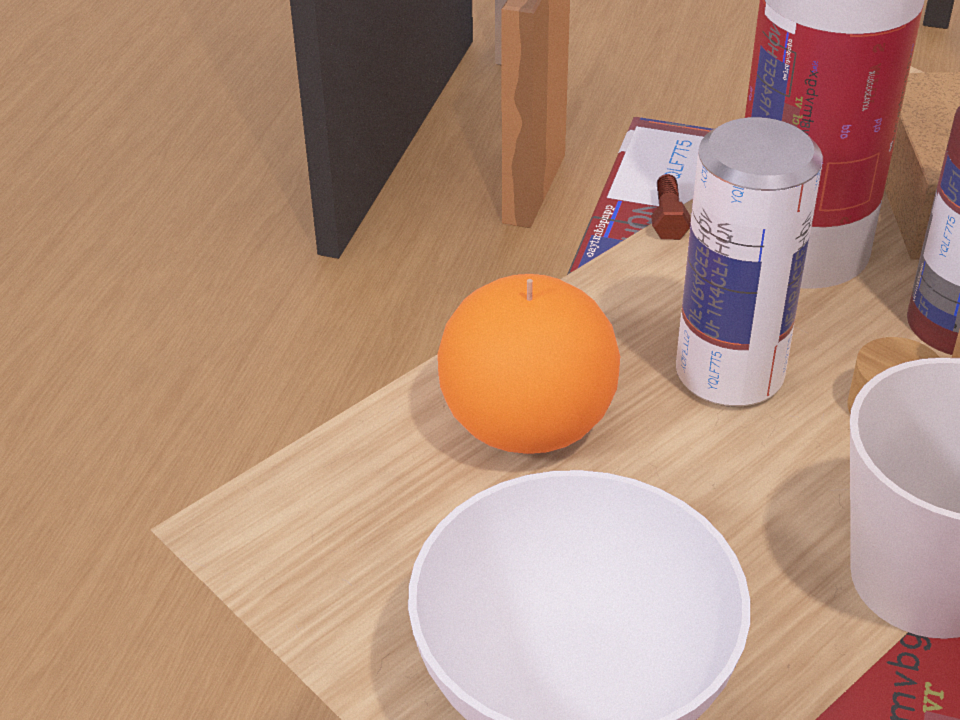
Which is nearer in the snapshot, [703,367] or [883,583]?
[883,583]

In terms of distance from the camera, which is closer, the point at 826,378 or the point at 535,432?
the point at 535,432

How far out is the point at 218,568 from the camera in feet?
2.058

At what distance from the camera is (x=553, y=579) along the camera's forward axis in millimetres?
606

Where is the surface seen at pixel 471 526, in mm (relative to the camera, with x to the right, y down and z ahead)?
(-3, 67, 587)

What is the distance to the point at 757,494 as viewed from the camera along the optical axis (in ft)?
2.152

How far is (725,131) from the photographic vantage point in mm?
634

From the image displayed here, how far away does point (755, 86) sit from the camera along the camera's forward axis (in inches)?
28.22

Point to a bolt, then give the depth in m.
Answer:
(670, 210), 0.786 m

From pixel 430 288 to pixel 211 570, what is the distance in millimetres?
1552

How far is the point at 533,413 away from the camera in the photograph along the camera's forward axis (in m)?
0.630

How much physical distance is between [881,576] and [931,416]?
0.073 metres

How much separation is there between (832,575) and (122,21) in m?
2.430

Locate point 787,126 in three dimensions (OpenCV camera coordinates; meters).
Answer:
(0.135, -0.102, 0.637)

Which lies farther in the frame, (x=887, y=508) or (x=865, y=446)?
(x=865, y=446)

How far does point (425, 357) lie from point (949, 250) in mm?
1393

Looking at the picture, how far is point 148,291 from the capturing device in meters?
2.168

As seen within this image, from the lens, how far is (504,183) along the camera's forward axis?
222.7 centimetres
